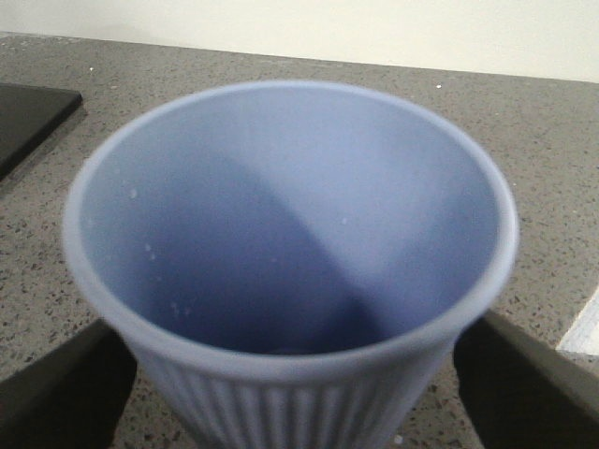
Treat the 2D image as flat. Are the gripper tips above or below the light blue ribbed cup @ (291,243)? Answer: below
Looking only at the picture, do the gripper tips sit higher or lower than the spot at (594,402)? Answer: higher
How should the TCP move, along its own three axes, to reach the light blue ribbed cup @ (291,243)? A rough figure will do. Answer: 0 centimetres to the left, then 2 centimetres up, then 2 centimetres forward
